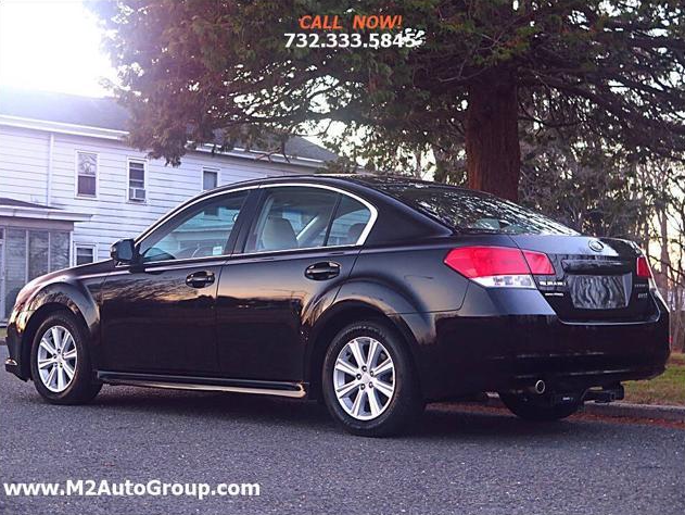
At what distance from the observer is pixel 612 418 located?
23.4 feet

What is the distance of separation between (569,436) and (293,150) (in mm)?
9248

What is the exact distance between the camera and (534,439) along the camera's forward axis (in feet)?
19.2

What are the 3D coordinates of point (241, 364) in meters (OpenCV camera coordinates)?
(-0.64, 0.67, 6.41)

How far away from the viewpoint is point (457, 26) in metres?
8.17

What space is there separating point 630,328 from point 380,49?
3553 mm

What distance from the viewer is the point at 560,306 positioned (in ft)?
17.8

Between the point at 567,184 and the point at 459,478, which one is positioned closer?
the point at 459,478

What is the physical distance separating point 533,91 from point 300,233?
659cm

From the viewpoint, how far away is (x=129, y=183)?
23.0 m

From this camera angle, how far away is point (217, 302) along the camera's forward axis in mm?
6527

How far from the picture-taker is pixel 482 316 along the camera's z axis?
17.5ft

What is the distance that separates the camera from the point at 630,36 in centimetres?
1007

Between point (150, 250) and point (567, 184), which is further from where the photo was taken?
point (567, 184)

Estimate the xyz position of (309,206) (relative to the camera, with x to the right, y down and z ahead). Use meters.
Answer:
(-0.21, -0.32, 6.54)

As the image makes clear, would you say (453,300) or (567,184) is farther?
(567,184)

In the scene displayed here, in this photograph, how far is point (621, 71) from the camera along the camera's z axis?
1048 centimetres

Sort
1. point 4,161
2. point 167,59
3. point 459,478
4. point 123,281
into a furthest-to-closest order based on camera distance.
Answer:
point 4,161, point 167,59, point 123,281, point 459,478

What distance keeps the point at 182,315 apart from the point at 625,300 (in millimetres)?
2815

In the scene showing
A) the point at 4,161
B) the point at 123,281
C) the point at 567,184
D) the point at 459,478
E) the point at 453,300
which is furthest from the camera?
the point at 4,161

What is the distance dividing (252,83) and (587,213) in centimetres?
700

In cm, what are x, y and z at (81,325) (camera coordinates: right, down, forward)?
(-187, 49, 731)

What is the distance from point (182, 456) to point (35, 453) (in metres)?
0.75
